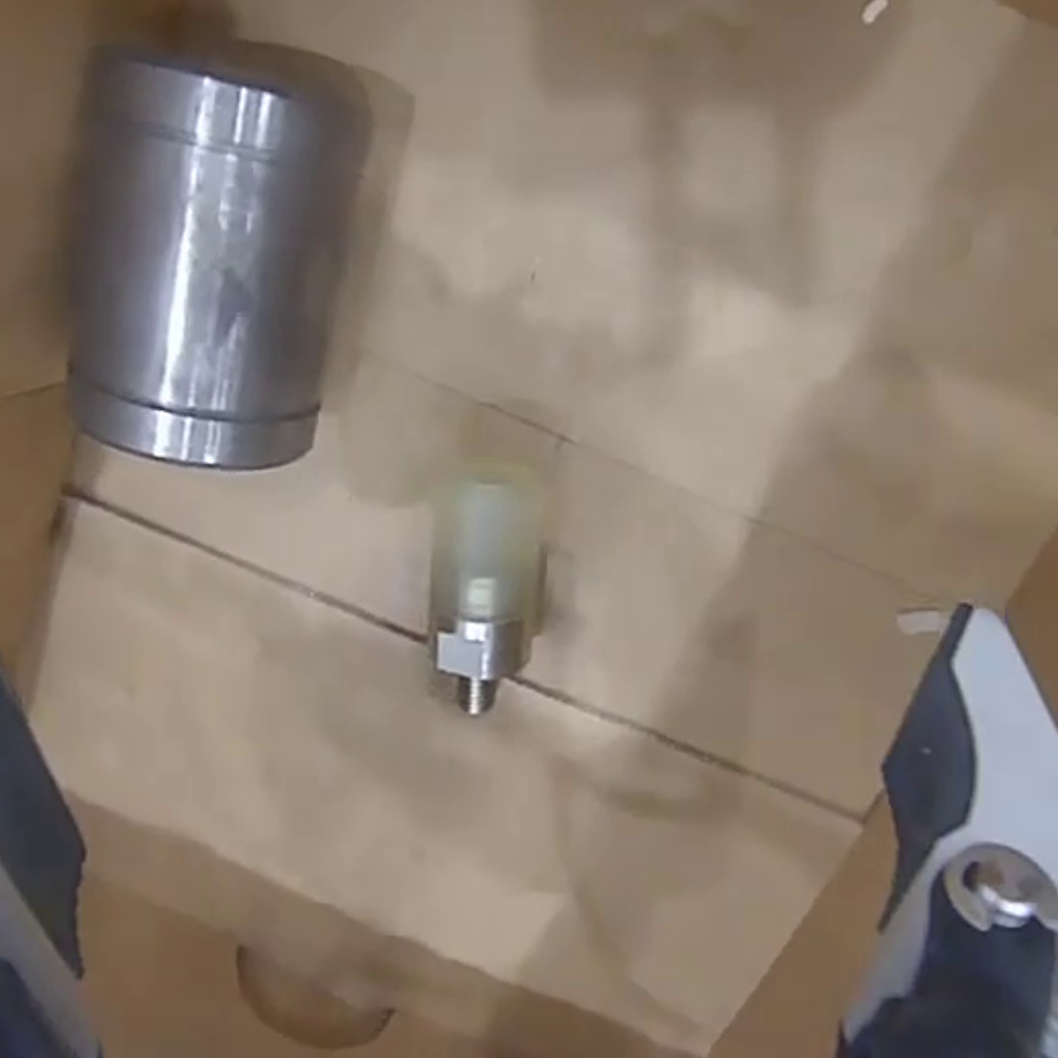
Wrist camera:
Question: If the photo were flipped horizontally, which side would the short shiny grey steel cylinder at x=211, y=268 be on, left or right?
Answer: right

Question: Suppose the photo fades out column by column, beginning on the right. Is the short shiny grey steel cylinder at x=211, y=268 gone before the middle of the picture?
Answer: no

